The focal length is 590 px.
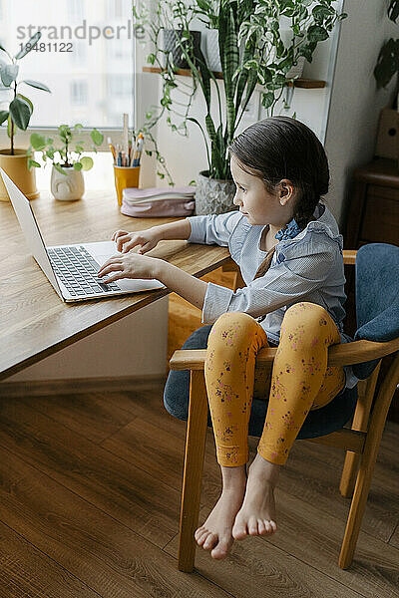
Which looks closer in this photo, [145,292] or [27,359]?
[27,359]

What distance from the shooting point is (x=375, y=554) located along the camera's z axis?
5.40ft

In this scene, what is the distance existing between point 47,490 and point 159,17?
4.99 ft

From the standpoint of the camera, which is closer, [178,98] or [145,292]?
[145,292]

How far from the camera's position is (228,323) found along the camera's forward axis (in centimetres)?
122

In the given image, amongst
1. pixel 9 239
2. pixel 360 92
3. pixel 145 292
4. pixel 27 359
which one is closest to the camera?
pixel 27 359

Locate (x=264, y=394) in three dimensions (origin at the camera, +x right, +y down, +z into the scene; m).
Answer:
(0.15, 0.22, 1.34)

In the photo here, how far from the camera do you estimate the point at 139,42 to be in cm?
201

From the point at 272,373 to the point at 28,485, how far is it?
0.98 meters

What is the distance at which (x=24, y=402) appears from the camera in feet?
7.19

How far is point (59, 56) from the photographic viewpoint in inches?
76.5

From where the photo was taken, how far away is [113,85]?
6.75 ft

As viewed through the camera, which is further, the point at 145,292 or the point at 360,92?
the point at 360,92

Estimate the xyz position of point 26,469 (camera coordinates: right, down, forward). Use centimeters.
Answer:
(-55, 54, 187)

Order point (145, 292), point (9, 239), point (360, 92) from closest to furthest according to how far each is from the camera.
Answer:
1. point (145, 292)
2. point (9, 239)
3. point (360, 92)

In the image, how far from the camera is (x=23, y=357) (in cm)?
108

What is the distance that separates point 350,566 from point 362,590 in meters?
0.07

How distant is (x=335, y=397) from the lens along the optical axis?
1.42m

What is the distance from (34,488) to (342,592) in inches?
36.6

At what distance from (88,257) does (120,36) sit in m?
0.92

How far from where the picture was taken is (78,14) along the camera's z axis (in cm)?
191

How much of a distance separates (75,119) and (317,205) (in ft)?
3.40

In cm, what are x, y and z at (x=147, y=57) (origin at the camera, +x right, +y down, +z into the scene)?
(-18, -82, 201)
